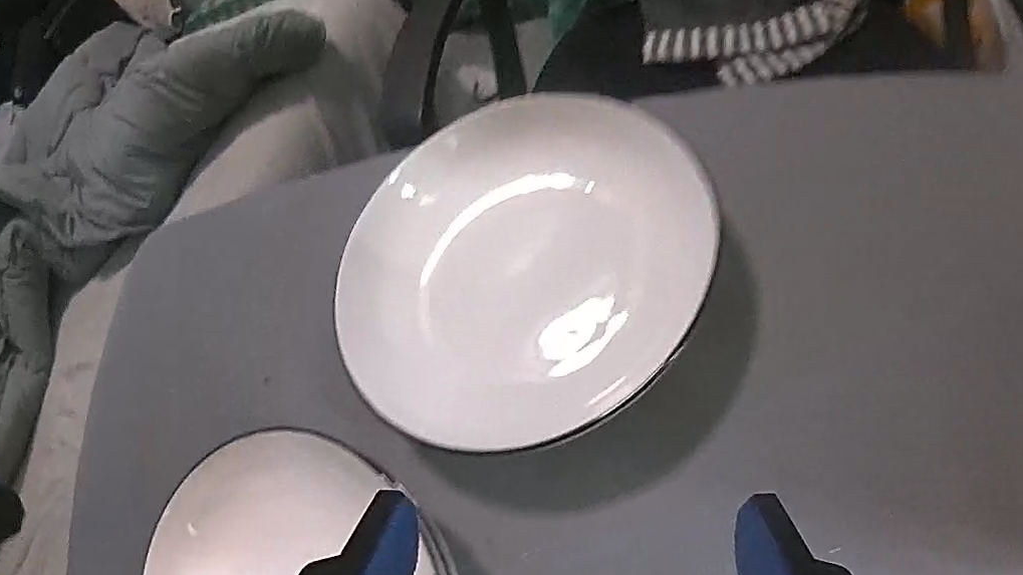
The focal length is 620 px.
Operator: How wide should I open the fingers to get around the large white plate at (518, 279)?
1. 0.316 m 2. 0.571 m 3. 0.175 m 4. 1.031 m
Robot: 3. 0.175 m
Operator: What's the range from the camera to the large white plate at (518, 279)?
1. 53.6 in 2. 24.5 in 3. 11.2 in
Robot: 3. 11.2 in
